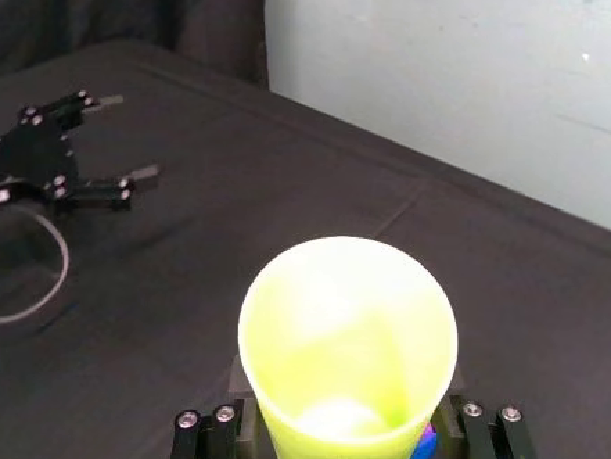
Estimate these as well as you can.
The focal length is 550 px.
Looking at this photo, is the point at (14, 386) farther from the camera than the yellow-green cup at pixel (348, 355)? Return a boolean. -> true
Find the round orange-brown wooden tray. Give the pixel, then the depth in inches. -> not found
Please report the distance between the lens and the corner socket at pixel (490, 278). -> corner socket not visible
